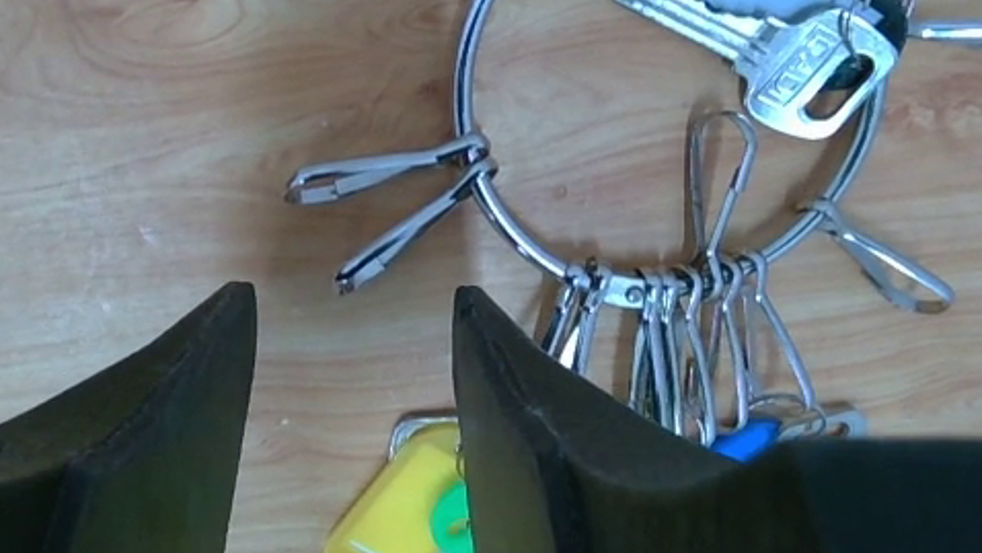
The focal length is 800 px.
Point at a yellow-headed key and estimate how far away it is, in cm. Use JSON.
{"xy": [381, 549], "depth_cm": 17.7}
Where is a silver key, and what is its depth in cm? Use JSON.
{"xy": [783, 60], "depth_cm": 14.7}
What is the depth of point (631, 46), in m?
0.151
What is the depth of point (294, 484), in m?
0.174
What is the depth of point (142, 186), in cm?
15.3
